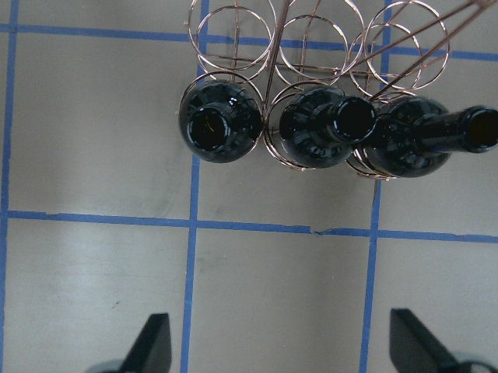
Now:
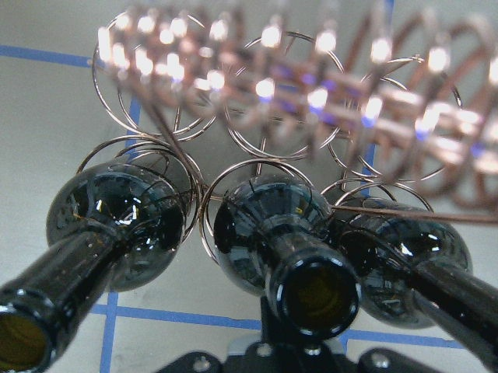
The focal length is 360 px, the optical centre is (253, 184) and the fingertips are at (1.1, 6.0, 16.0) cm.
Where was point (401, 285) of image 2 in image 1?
[408, 141]
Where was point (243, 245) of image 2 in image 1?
[303, 128]
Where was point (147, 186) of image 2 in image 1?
[238, 90]
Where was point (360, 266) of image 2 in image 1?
[383, 140]
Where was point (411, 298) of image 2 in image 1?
[416, 147]
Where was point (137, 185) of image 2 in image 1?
[231, 89]
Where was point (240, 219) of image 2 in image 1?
[296, 117]
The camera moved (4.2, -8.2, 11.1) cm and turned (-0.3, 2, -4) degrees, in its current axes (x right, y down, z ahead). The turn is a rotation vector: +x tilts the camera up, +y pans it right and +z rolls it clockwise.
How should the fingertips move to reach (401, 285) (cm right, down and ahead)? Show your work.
Same point in image 1: (408, 141)
Lens distortion: small
Corrected for the turn = (408, 141) rotated by (0.3, -2, 4) degrees = (396, 150)
Disparity in y = 150 - 285 = -135 px
Pixels from centre = 150 - 184 = -34 px
Depth = (focal length * move down - pixels from centre * move ahead) / disparity = (360 * (-8.2) - (-34) * 11.1) / (-135) = (-2952 - (-377.4)) / (-135) = -2574.6 / (-135) = 19.1 cm
Right of the camera = (x - centre x) * depth / focal length = (401 - 253) * 19.1 / 360 = 7.9 cm
Down from the camera = (y - centre y) * depth / focal length = (285 - 184) * 19.1 / 360 = 5.4 cm
Offset = (right, down, depth) - fingertips = (7.9, 5.4, 19.1) - (1.1, 6.0, 16.0) = (6.8, -0.6, 3.1) cm
Is that point where the fingertips would close? no
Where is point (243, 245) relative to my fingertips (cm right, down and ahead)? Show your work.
Same point in image 1: (303, 128)
Lens distortion: small
Corrected for the turn = (303, 128) rotated by (0.3, -2, 4) degrees = (294, 129)
Disparity in y = 129 - 245 = -116 px
Pixels from centre = 129 - 184 = -55 px
Depth = (focal length * move down - pixels from centre * move ahead) / disparity = (360 * (-8.2) - (-55) * 11.1) / (-116) = (-2952 - (-610.5)) / (-116) = -2341.5 / (-116) = 20.2 cm
Right of the camera = (x - centre x) * depth / focal length = (243 - 253) * 20.2 / 360 = -0.6 cm
Down from the camera = (y - centre y) * depth / focal length = (245 - 184) * 20.2 / 360 = 3.4 cm
Offset = (right, down, depth) - fingertips = (-0.6, 3.4, 20.2) - (1.1, 6.0, 16.0) = (-1.7, -2.6, 4.2) cm
Is that point where the fingertips would close? no
